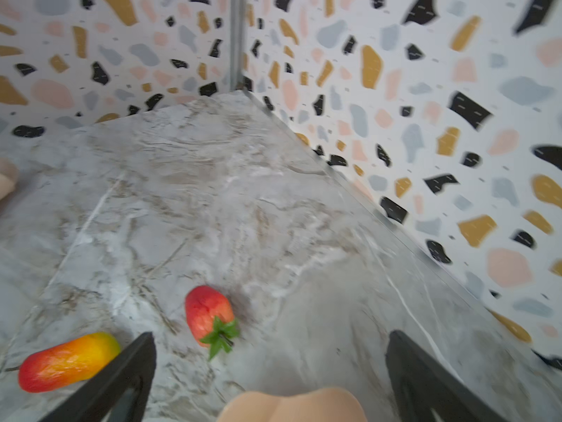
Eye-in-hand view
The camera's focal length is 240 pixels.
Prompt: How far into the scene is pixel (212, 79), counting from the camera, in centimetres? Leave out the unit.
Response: 64.2

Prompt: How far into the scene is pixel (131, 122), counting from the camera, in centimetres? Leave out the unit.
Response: 48.4

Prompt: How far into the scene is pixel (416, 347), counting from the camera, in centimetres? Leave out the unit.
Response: 8.3

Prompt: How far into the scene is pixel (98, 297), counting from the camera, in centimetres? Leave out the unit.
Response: 28.8

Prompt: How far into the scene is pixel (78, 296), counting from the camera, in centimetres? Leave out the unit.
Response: 28.4

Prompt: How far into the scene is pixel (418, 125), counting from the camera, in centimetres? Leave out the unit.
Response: 37.8

